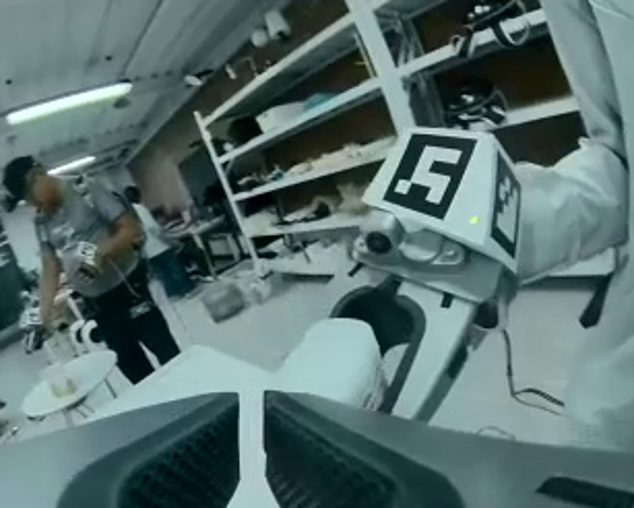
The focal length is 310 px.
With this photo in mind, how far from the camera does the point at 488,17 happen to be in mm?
1398

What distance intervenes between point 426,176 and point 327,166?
7.829 feet

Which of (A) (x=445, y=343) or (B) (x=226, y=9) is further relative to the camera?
(B) (x=226, y=9)

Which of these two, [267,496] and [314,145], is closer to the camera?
[267,496]

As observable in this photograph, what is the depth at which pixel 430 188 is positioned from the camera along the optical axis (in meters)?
0.188

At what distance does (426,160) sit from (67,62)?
3.767 meters

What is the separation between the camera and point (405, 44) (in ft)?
7.192

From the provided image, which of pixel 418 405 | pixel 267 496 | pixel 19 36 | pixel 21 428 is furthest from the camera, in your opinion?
pixel 21 428

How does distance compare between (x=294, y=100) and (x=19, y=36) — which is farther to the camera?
(x=294, y=100)

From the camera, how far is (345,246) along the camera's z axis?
2971 millimetres

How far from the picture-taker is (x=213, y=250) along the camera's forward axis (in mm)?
5357

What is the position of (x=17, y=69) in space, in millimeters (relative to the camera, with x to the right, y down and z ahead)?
(-2682, -1734, 1803)

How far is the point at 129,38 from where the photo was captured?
2.466 meters

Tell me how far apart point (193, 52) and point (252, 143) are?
2032mm

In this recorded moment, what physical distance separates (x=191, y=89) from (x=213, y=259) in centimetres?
287.7

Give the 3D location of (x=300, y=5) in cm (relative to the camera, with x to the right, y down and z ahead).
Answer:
(-6.5, -243.0, 259.0)

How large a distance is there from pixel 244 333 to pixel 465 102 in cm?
252.1

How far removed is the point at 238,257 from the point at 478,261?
4.933 meters

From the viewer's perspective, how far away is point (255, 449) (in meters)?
0.497

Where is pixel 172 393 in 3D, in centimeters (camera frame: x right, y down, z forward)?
(-34.4, 35.3, 69.0)

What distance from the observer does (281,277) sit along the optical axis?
355.4 centimetres

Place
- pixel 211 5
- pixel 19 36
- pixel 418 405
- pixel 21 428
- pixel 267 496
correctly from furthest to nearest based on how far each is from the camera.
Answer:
pixel 211 5
pixel 21 428
pixel 19 36
pixel 267 496
pixel 418 405

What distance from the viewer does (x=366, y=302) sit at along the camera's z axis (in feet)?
0.746
